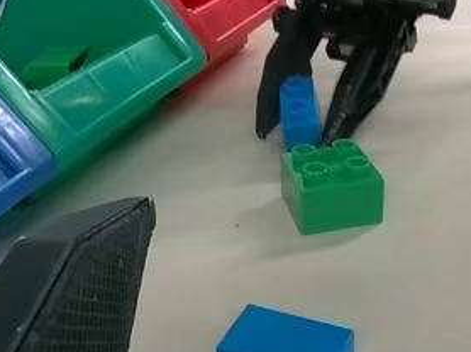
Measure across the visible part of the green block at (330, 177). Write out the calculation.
Physical size ≈ 3.3 cm
Opposite edges: (326, 147), (339, 229)
Apparent size = √((339 - 326)² + (229 - 147)²) = 83 px
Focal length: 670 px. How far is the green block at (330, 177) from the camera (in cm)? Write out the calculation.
Distance from the camera = focal length × physical size / apparent size = 670 × 3.3 / 83 = 26.6 cm
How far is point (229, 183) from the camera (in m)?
0.280
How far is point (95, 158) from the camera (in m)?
0.301
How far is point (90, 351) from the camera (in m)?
0.075
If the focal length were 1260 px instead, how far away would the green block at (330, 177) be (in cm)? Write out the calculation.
Distance from the camera = focal length × physical size / apparent size = 1260 × 3.3 / 83 = 50.1 cm
